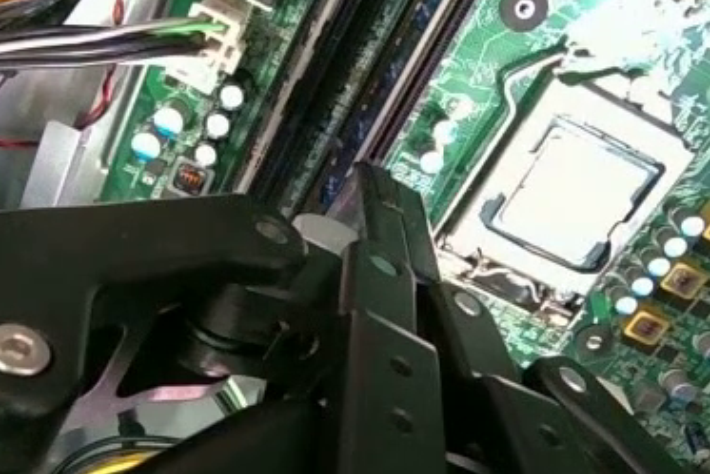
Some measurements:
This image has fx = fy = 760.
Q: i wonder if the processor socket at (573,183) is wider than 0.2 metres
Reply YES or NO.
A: NO.
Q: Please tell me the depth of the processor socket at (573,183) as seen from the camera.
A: I'd say 0.205 metres.
